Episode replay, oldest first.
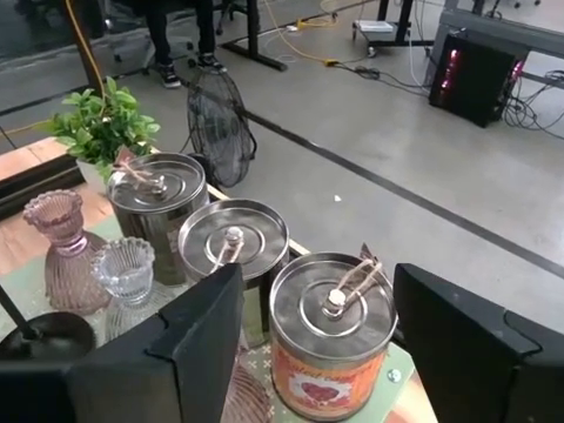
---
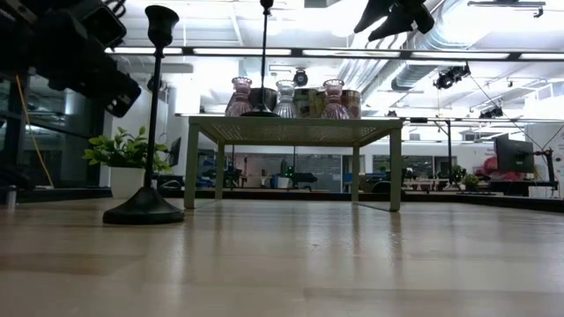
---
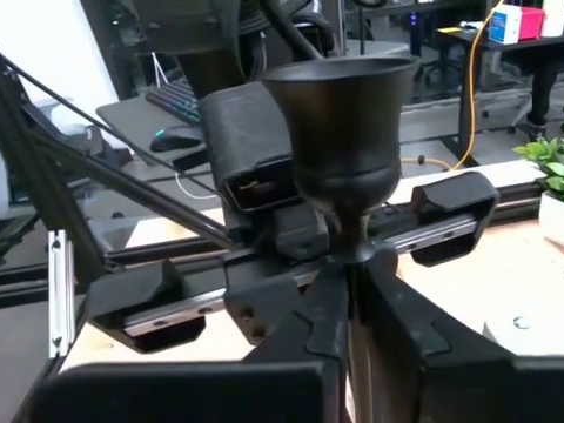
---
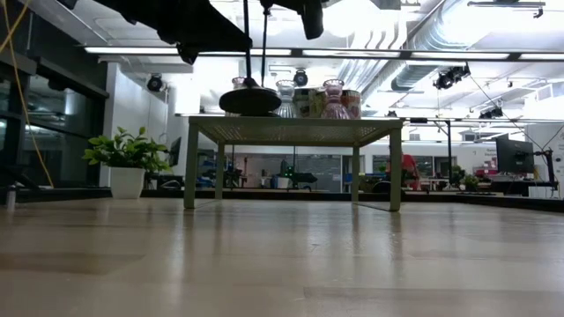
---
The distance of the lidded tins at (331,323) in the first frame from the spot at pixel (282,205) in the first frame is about 1.69 m.
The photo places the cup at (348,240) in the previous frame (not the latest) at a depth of 0.10 m.
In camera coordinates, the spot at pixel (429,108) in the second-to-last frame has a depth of 3.32 m.
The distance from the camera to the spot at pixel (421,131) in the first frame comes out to 2.45 m.
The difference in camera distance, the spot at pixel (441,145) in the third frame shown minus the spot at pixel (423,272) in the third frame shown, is 2.19 m.
